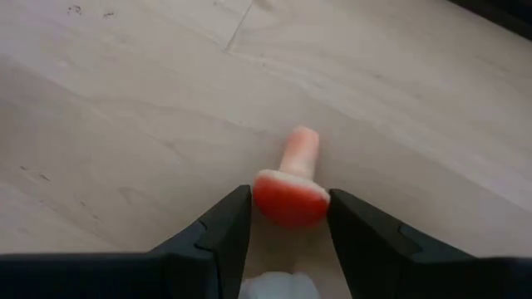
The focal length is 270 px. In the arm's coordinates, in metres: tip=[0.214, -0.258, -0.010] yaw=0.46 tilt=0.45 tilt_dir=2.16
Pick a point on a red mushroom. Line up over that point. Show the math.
Red mushroom: pixel (290, 190)
Where the gripper would land: (294, 196)
Offset right in the image ~ -0.002 m
Offset up in the image ~ 0.003 m
Image right, in the arm's axes = (cos(yaw), sin(yaw)) = (cos(0.46), sin(0.46)) = (0.896, 0.444)
Image up, in the arm's axes = (-sin(yaw), cos(yaw)) = (-0.444, 0.896)
Move = offset right * image right + offset up * image up = -0.002 * (0.896, 0.444) + 0.003 * (-0.444, 0.896) = (-0.003, 0.002) m
New position = tip + move = (0.214, -0.258) + (-0.003, 0.002) = (0.211, -0.256) m
Distance to move = sqrt((-0.003)**2 + 0.002**2) = 0.004 m
Lined up to begin with (within 0.02 m)? 0.004 < 0.02, so yes
